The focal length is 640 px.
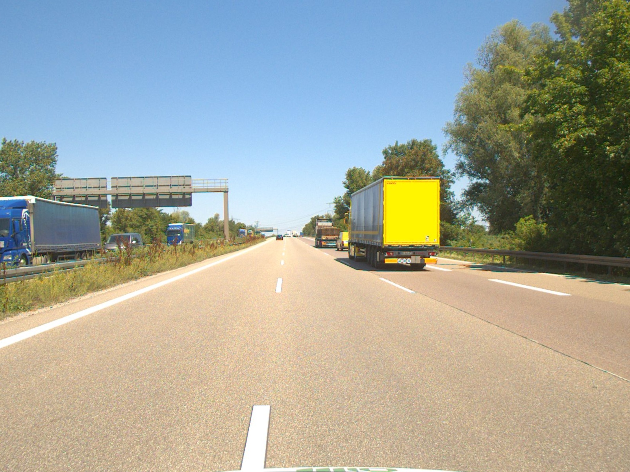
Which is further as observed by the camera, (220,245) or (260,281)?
(220,245)

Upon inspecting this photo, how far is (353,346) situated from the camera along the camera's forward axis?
8.95 meters

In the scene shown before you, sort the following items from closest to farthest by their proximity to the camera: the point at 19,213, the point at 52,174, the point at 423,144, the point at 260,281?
1. the point at 260,281
2. the point at 19,213
3. the point at 52,174
4. the point at 423,144

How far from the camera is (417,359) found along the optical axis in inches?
315

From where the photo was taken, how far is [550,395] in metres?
6.19

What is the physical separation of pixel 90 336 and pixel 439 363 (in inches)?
217

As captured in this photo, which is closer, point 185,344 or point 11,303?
point 185,344

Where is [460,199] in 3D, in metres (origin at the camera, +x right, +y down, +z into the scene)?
(17.34, -4.19, 75.60)

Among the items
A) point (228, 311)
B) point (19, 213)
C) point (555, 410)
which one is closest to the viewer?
point (555, 410)

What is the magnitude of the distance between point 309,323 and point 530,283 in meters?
11.9

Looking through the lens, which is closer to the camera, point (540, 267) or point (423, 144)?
point (540, 267)

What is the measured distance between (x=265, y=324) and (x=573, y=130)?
19770 millimetres

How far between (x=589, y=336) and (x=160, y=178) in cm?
7056

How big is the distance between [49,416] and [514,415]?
4031mm

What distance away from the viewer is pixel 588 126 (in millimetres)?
29127

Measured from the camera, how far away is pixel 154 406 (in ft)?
19.0

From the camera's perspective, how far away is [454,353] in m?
8.46

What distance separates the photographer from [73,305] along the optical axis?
576 inches

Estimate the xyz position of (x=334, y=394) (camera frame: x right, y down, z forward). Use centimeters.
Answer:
(19, 148, 622)

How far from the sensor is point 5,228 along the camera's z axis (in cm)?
3710

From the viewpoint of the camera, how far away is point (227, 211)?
75142mm

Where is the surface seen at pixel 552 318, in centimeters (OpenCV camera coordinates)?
(445, 147, 1195)

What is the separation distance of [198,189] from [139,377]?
69.6 m
